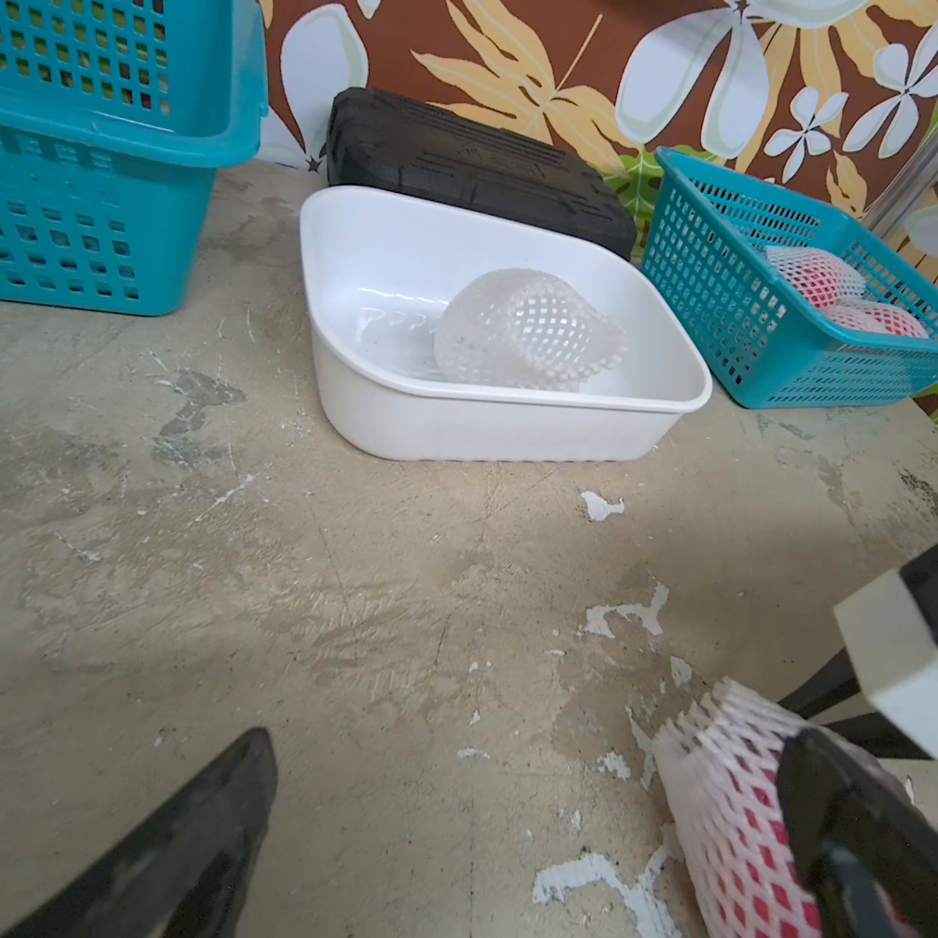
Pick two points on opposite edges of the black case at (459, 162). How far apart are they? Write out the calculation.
True size ≈ 24.0 cm
Opposite edges: (329, 130), (621, 204)
Size in the image = √((621 - 329)² + (204 - 130)²) = 301 px
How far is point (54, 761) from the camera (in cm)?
16.1
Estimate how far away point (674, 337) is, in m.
0.36
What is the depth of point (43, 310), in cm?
25.5
